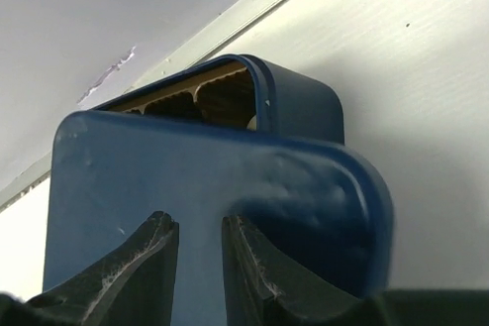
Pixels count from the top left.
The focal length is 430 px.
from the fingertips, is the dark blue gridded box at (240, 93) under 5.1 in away Yep
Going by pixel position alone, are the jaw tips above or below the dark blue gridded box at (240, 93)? Below
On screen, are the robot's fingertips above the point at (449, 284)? Yep
